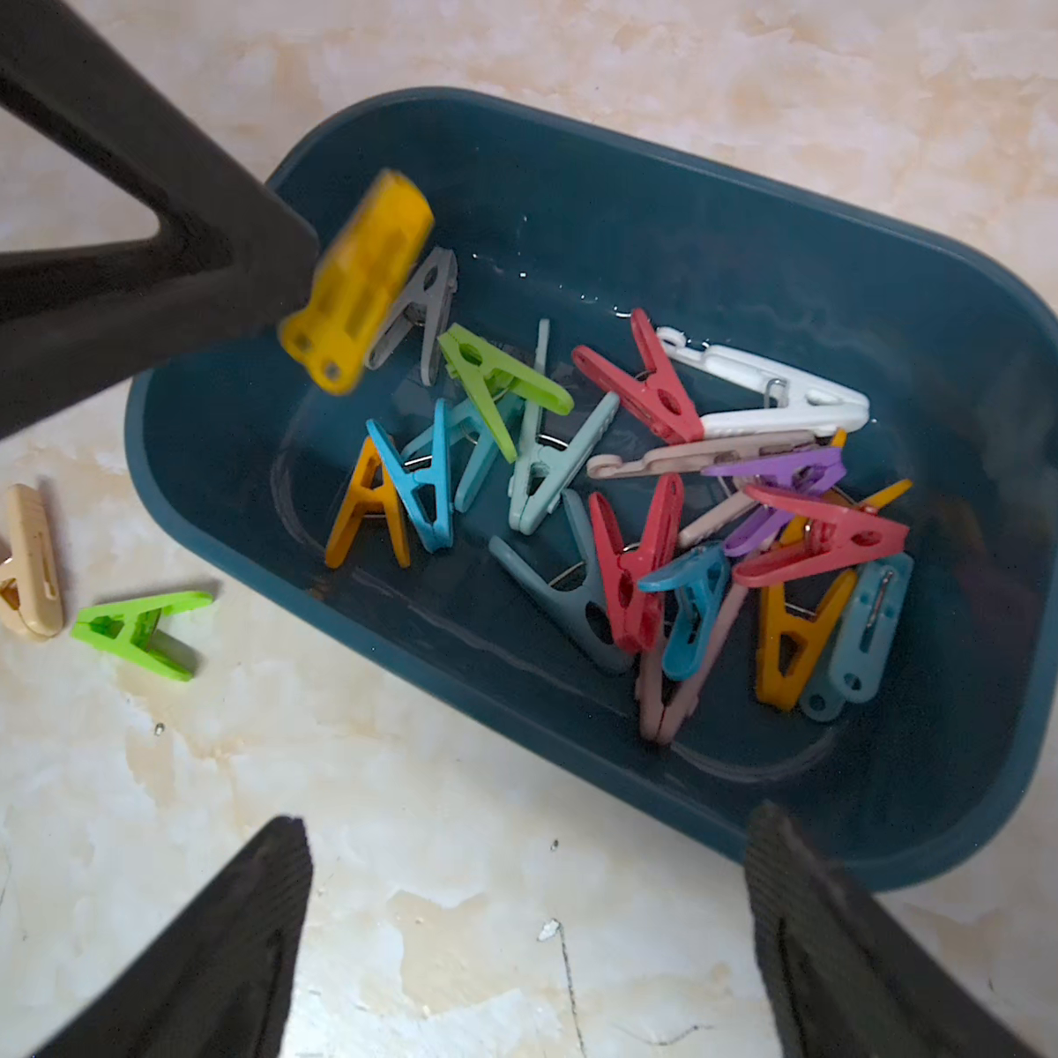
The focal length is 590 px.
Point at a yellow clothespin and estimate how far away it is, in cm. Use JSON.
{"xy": [328, 336], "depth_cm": 15.8}
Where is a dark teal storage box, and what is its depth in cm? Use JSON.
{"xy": [586, 222], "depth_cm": 21.5}
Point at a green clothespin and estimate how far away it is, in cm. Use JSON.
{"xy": [116, 626], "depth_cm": 21.7}
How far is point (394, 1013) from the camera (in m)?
0.174
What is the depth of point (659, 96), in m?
0.290
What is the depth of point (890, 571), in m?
0.189
